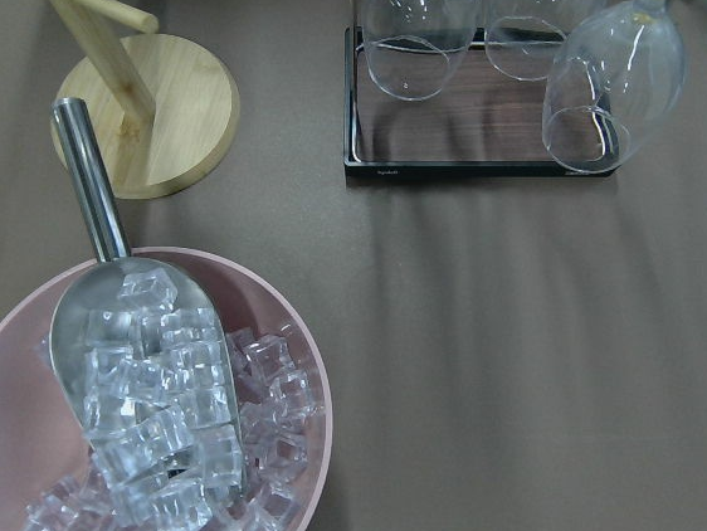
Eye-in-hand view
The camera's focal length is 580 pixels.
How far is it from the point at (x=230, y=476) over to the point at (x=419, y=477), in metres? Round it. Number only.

0.14

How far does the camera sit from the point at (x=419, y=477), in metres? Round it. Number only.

0.38

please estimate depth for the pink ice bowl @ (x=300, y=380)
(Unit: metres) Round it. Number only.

0.34

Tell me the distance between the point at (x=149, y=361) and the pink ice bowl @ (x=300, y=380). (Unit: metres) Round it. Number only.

0.08

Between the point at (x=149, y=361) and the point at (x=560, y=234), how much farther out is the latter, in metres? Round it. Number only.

0.12

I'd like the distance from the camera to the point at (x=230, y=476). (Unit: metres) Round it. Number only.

0.30

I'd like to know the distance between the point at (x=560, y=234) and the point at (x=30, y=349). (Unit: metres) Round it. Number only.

0.37

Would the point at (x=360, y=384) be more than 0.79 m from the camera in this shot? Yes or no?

no

